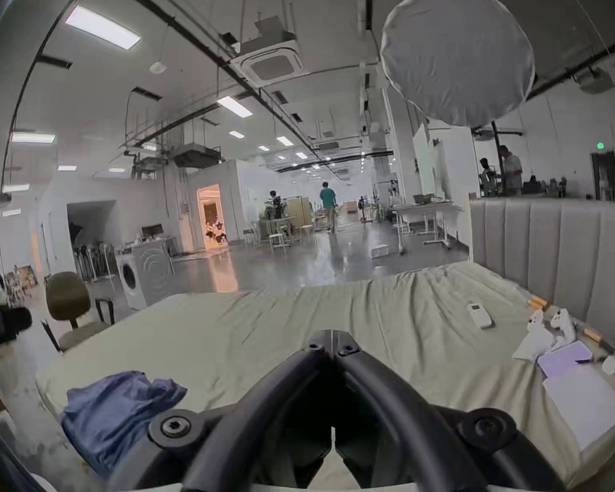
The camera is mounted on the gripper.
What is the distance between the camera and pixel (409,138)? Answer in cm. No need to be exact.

From where the picture was taken, pixel (409,138) is about 531 cm away.

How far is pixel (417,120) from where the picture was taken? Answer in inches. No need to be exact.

In camera coordinates, pixel (417,120) has a depth of 204 in.

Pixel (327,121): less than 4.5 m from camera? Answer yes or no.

No.

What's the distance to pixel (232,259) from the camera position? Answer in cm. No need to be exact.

From the lens, pixel (232,259) is about 543 cm away.

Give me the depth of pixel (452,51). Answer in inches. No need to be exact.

The depth of pixel (452,51) is 27 in.

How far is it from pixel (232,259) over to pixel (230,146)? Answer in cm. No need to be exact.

Pixel (232,259) and pixel (230,146) are 471 cm apart.

